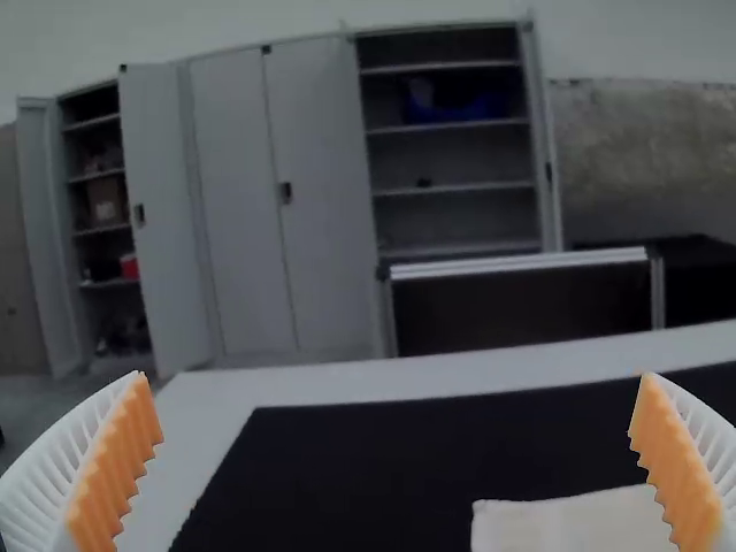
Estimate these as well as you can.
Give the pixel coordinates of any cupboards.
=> (237, 207)
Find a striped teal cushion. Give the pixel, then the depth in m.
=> The camera can't see the striped teal cushion from here.
